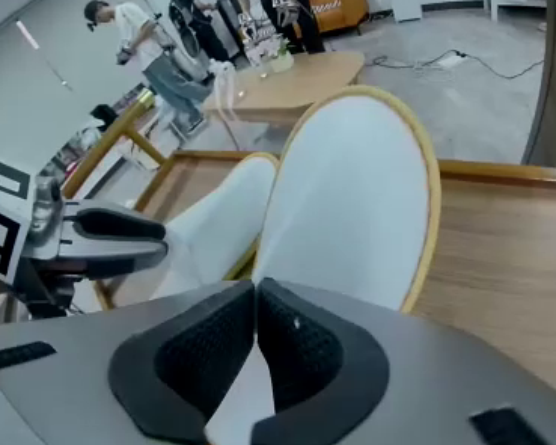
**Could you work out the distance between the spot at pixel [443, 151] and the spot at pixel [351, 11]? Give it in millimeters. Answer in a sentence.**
The direct distance between the spot at pixel [443, 151] and the spot at pixel [351, 11] works out to 2053 millimeters.

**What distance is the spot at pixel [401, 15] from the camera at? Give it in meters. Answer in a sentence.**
In this image, the depth of the spot at pixel [401, 15] is roughly 1.63 meters.

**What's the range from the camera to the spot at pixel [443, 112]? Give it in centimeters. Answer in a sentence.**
The spot at pixel [443, 112] appears at a camera distance of 99 centimeters.

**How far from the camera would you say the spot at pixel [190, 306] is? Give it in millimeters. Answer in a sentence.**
The estimated depth of the spot at pixel [190, 306] from the camera is 91 millimeters.

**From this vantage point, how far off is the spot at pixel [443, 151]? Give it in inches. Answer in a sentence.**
The camera is separated from the spot at pixel [443, 151] by 35 inches.

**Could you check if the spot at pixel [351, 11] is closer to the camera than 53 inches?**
no

